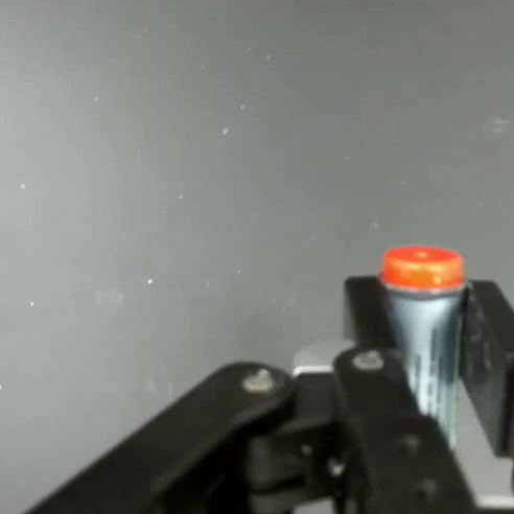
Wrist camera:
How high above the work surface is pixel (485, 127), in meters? 0.000 m
